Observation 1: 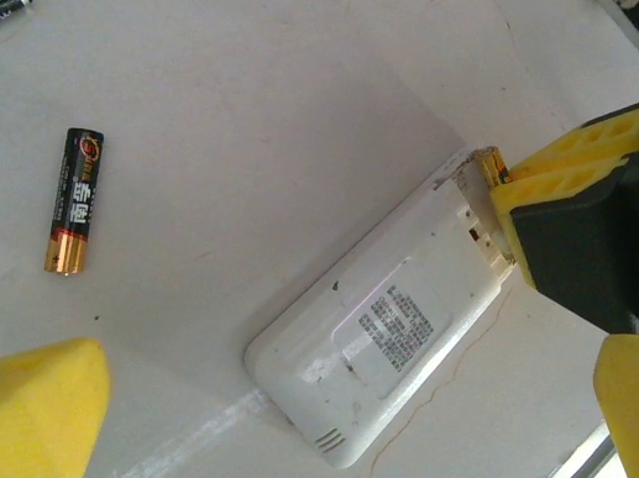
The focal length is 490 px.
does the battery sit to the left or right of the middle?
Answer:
left
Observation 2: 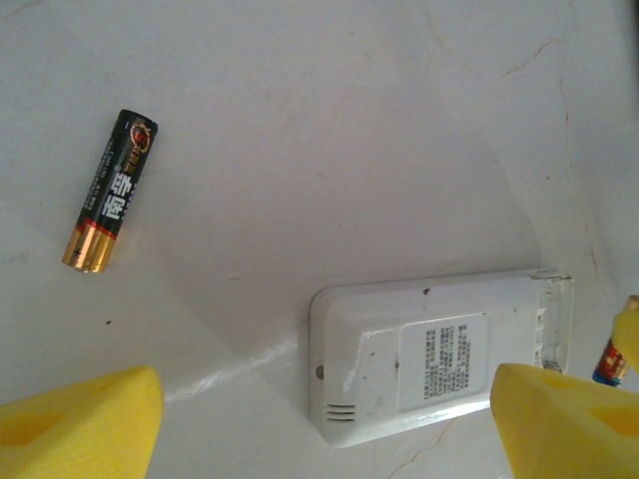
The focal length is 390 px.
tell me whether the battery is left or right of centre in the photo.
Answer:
left
